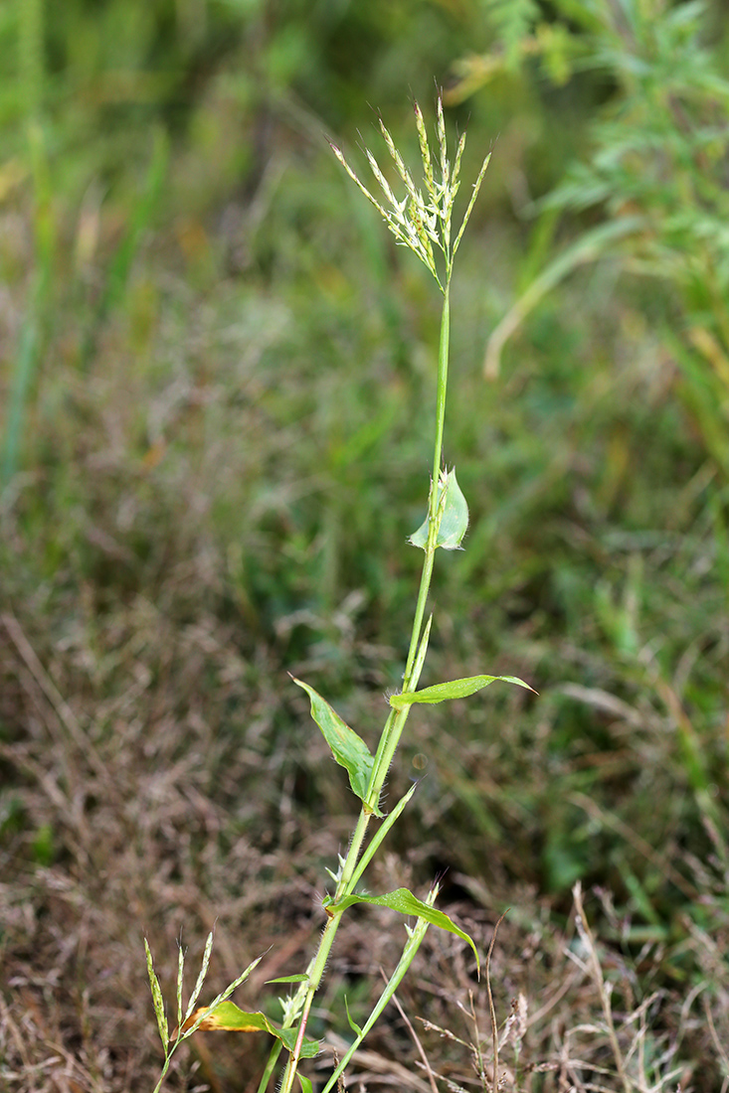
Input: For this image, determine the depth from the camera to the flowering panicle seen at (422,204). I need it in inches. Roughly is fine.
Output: I'd say 14 inches.
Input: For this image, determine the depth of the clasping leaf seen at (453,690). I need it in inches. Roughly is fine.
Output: I'd say 14 inches.
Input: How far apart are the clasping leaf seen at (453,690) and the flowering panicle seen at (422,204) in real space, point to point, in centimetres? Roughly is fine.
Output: About 12 centimetres apart.
